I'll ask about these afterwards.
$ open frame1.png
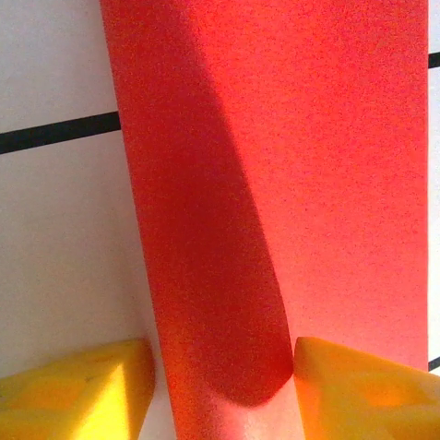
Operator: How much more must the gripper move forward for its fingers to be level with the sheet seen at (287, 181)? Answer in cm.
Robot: around 1.6cm
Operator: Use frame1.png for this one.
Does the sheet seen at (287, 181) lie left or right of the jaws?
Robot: right
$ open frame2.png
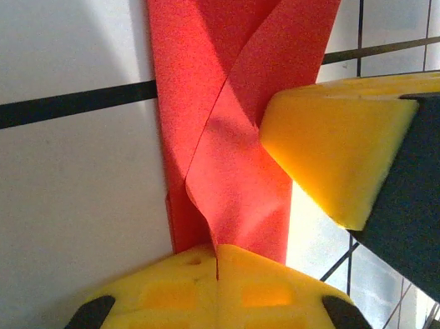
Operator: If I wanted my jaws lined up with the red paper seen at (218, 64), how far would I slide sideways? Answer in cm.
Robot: right by 0.1cm
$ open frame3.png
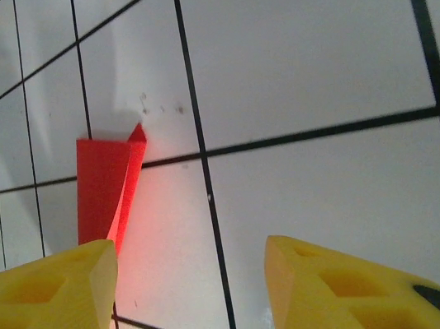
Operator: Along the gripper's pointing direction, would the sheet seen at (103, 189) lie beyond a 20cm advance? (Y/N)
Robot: N
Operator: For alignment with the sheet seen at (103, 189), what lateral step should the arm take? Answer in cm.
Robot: left by 5.4cm
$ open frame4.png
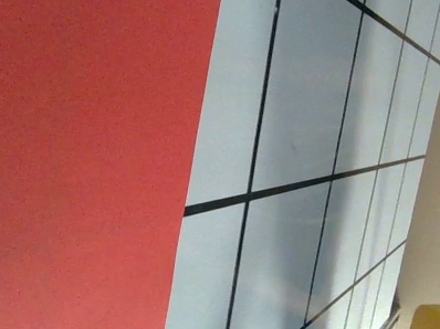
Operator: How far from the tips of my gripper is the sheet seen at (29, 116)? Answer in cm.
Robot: around 5.8cm
